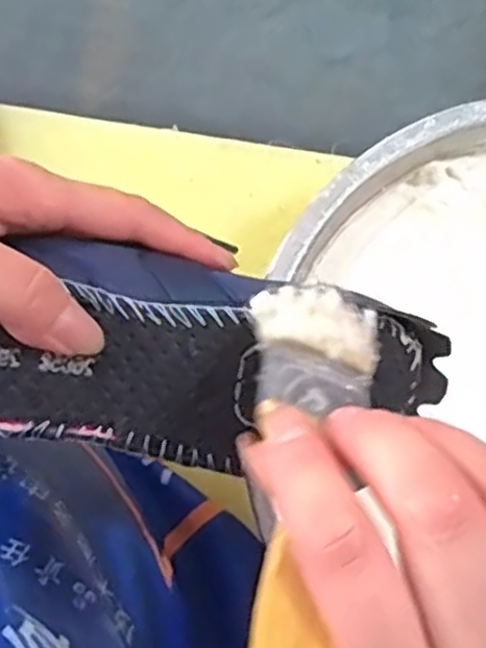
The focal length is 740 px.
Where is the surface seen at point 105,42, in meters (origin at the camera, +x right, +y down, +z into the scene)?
(-0.105, -0.216, 0.547)

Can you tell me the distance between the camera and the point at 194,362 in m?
0.264

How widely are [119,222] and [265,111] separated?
307 mm

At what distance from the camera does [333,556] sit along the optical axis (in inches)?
6.66

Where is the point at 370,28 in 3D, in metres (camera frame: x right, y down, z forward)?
(0.100, -0.232, 0.558)

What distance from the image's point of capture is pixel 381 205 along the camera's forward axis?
1.397ft

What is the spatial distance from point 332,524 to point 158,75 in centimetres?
44.7

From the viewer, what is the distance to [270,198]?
500 mm

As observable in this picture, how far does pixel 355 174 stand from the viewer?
1.306ft

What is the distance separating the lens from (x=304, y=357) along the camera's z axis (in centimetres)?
23.7

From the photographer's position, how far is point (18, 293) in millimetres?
224

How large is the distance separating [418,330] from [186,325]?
0.098m

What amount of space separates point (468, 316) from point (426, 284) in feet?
0.099

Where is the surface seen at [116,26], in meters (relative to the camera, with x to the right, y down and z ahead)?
(-0.098, -0.230, 0.551)

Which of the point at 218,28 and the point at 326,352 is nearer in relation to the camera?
the point at 326,352

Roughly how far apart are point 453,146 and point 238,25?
226 mm

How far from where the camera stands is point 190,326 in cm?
26.2

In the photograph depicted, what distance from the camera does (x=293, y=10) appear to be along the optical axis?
0.559 m

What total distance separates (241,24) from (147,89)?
0.299 feet
